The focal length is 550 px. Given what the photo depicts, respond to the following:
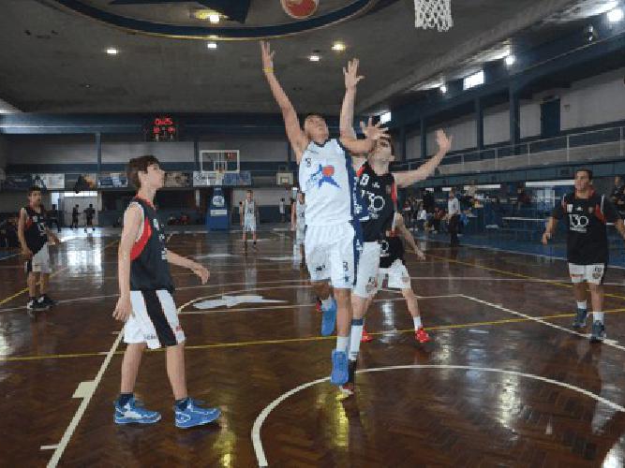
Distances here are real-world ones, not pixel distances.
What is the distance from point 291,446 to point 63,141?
125 feet

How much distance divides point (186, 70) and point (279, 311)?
18.9 metres

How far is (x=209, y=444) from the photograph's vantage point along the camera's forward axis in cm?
345

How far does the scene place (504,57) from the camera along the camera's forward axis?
21468 mm

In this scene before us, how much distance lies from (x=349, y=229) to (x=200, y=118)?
1265 inches

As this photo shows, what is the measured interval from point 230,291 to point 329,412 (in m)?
5.77

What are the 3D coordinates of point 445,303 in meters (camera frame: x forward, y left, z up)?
(8.01, -1.94, -1.02)

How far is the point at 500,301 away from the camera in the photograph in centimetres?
806

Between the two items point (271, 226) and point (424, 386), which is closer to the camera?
point (424, 386)

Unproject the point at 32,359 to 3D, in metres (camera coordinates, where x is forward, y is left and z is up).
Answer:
(5.52, 2.77, -1.25)

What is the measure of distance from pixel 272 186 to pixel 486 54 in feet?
59.9

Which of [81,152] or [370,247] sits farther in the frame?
[81,152]

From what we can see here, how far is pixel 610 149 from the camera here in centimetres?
1633

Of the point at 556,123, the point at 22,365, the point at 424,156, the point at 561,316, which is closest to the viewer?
the point at 22,365

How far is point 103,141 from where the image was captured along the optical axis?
122 ft

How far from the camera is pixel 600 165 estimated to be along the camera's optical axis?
1677 centimetres

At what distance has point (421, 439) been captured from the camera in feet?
11.3

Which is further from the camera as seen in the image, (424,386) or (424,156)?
(424,156)

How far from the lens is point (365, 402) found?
4094 millimetres

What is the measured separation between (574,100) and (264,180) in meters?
19.7

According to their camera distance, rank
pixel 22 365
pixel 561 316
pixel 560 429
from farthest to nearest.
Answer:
pixel 561 316
pixel 22 365
pixel 560 429

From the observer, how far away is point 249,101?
32023 millimetres

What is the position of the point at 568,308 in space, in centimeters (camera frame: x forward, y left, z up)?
(750, -351, -102)
